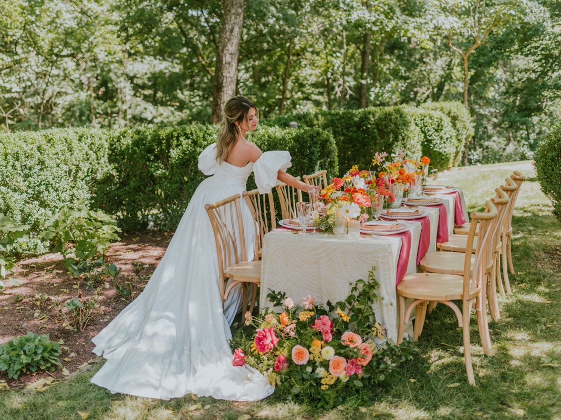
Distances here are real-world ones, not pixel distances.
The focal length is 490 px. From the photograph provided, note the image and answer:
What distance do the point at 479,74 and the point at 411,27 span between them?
8697 mm

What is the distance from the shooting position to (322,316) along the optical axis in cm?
309

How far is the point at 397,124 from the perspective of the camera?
979 cm

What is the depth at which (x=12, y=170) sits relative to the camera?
222 inches

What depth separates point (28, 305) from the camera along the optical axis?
4.64m

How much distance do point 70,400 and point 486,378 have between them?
8.85 feet

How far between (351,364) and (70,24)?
1396 centimetres

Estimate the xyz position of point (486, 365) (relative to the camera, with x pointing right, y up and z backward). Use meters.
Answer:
(1.43, -1.08, -3.39)

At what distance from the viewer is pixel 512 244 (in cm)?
628

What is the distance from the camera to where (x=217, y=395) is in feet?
10.2

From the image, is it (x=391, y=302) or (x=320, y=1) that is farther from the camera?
(x=320, y=1)

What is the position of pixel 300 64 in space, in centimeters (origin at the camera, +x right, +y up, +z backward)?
(69, 512, -1714)

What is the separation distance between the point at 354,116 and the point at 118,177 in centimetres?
515

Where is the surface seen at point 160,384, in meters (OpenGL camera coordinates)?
(-0.79, -1.14, -3.19)

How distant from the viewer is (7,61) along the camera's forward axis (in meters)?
13.4

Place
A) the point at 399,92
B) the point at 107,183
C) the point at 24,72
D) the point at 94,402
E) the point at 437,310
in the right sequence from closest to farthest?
the point at 94,402 < the point at 437,310 < the point at 107,183 < the point at 24,72 < the point at 399,92

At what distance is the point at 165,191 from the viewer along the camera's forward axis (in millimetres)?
6745

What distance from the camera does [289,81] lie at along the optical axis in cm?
1767

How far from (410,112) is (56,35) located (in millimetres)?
10186

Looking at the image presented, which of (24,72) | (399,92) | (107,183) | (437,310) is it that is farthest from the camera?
(399,92)

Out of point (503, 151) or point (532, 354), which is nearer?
point (532, 354)

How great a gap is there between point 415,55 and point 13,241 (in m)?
17.3

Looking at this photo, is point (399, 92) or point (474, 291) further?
point (399, 92)
